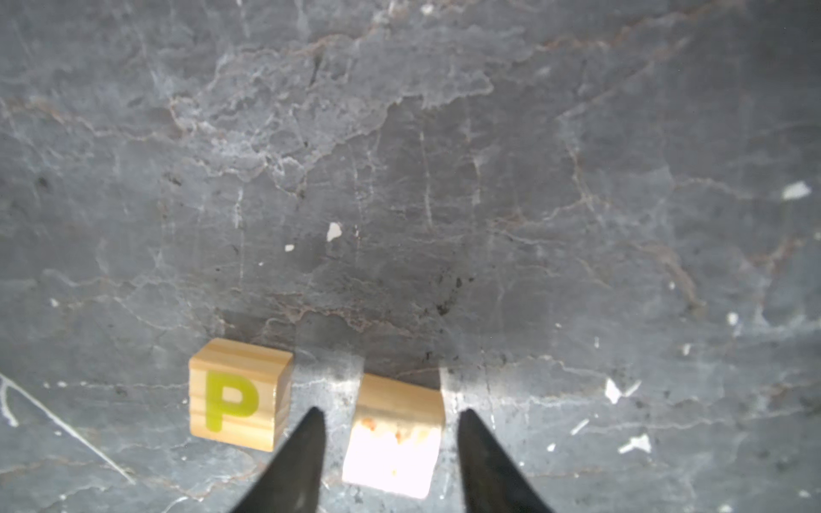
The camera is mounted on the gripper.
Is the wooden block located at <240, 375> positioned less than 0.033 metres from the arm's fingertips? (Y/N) N.
